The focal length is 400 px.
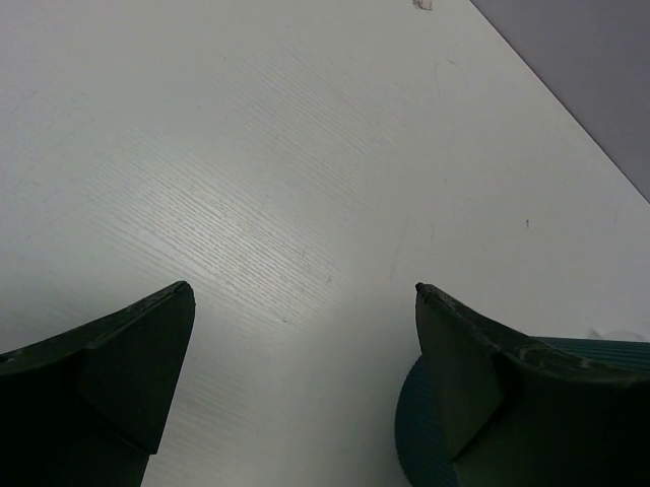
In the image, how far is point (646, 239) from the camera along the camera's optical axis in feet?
1.808

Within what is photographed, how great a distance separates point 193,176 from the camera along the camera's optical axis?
29.8 cm

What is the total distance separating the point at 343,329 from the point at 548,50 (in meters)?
0.390

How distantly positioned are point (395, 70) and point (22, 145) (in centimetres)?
31.5

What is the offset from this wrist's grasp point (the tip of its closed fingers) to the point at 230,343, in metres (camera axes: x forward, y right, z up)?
(0.152, -0.061, -0.056)

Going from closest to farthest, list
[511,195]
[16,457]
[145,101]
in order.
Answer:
[16,457] → [145,101] → [511,195]

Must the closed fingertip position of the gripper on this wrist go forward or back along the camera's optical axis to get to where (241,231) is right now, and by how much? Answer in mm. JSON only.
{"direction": "forward", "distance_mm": 161}

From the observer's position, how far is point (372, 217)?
0.362 meters

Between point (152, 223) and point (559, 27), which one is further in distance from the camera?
point (559, 27)

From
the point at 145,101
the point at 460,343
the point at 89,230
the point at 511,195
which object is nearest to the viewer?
the point at 460,343

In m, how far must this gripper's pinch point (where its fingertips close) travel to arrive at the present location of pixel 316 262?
0.186

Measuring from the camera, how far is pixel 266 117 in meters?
0.326

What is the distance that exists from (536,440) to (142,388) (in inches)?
3.68

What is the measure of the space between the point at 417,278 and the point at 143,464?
1.008 ft

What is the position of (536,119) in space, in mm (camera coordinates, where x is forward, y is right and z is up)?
(469, 260, 152)

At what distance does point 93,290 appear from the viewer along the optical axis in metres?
0.266

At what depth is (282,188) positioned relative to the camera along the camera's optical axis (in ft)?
1.074

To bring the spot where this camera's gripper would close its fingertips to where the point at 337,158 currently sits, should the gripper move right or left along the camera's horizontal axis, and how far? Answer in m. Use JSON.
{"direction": "right", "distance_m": 0.023}

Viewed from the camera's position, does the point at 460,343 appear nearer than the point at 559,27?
Yes

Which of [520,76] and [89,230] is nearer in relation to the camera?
[89,230]

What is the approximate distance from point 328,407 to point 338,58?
30.6cm

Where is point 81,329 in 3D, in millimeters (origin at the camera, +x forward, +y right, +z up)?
(95, -56, -20)

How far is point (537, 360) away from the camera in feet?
0.251

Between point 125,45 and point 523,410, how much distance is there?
0.327 metres

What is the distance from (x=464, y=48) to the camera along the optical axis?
42.7 centimetres

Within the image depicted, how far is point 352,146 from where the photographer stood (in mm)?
358

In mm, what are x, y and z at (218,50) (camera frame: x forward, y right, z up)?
(313, -78, 156)
